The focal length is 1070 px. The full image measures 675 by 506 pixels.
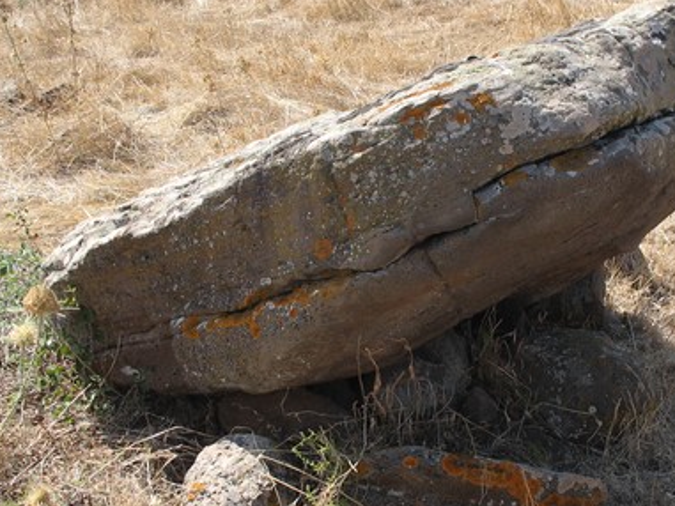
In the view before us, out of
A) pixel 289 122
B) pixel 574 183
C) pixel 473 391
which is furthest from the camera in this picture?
pixel 289 122

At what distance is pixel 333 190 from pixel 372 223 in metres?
0.19

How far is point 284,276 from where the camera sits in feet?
12.9

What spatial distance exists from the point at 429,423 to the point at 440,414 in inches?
2.7

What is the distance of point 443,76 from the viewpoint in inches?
151

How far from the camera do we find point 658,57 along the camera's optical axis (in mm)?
3961

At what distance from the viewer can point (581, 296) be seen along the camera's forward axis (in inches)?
192

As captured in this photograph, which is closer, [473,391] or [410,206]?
[410,206]

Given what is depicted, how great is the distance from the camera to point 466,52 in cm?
926

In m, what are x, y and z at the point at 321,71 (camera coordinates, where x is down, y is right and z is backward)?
(-1.45, -0.12, -8.66)

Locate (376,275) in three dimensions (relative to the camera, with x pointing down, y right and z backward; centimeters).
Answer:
(8, 14, -377)

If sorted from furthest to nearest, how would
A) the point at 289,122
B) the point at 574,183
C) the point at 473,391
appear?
1. the point at 289,122
2. the point at 473,391
3. the point at 574,183

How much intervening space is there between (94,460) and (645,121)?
2.40m

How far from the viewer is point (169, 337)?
14.0ft

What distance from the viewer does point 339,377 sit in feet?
13.6

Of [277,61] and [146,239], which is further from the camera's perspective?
[277,61]

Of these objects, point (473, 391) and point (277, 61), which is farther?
point (277, 61)

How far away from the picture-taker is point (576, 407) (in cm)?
432

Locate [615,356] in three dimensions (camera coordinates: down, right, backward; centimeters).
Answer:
(44, 118, -442)

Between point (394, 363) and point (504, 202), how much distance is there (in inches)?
33.7

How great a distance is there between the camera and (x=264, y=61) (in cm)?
905

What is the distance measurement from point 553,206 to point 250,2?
8432mm

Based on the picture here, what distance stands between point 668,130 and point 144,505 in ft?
7.63
